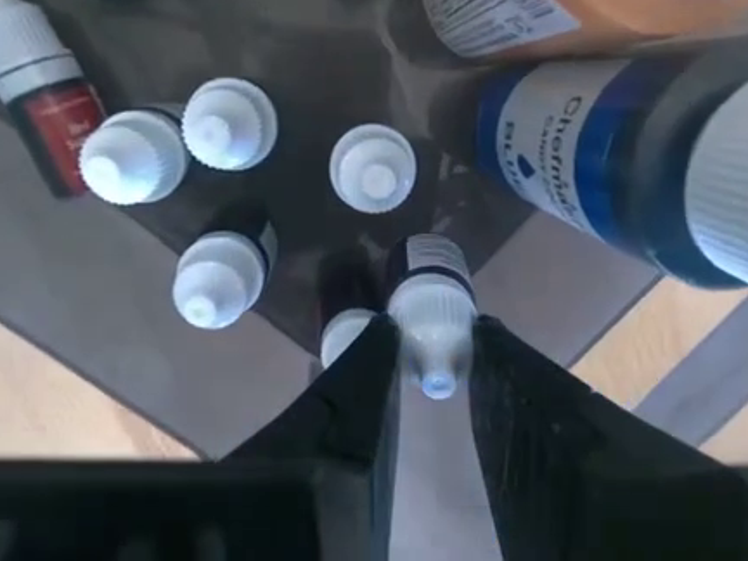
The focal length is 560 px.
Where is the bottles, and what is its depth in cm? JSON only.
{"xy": [224, 122], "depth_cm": 9.6}
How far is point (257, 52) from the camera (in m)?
0.136
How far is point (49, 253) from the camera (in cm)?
14.6
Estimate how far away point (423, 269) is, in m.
0.114
